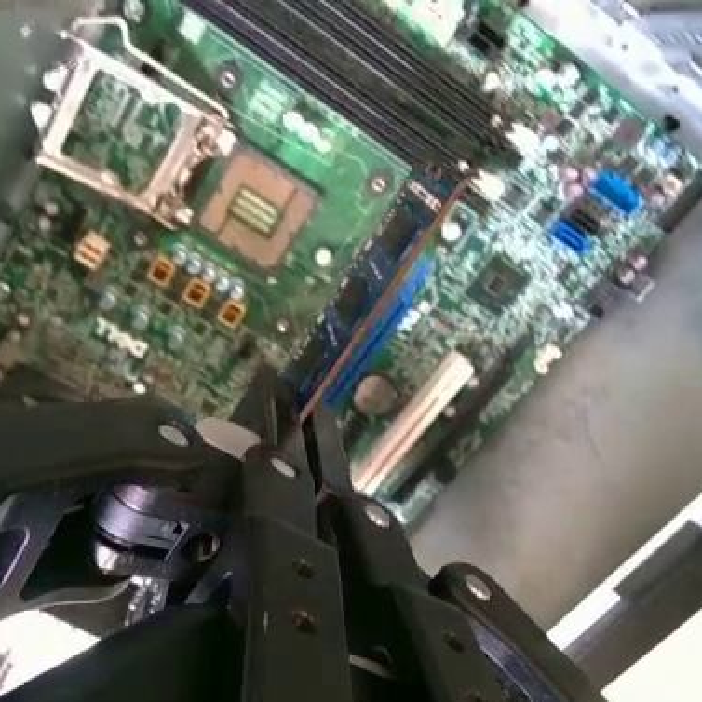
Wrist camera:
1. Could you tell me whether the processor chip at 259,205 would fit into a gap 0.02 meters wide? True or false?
False.
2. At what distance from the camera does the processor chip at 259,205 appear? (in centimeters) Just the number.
32.0
